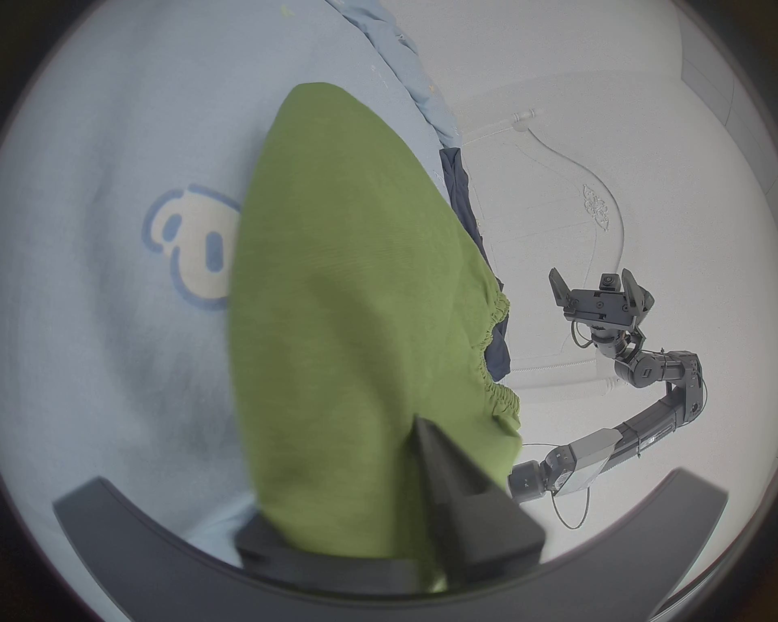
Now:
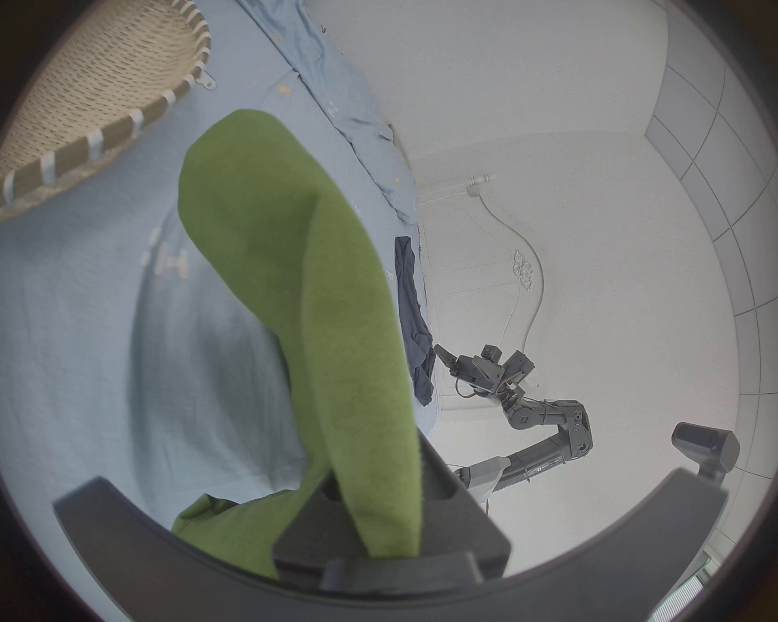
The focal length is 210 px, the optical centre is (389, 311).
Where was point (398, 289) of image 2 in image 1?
[452, 206]
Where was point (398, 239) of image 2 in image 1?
[443, 152]
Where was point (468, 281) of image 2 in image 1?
[532, 222]
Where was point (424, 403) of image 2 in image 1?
[499, 376]
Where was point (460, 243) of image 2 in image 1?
[515, 180]
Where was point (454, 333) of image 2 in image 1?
[521, 287]
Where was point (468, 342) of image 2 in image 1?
[541, 298]
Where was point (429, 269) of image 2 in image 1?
[482, 213]
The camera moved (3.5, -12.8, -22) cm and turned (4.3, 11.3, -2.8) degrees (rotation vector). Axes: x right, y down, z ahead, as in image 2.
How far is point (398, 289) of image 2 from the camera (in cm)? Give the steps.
Match in image 1: (452, 206)
Lens distortion: too large to triangulate
Estimated depth ≈ 70.1 cm
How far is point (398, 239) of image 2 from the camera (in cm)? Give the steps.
Match in image 1: (443, 152)
Lens distortion: too large to triangulate
Estimated depth ≈ 75.3 cm
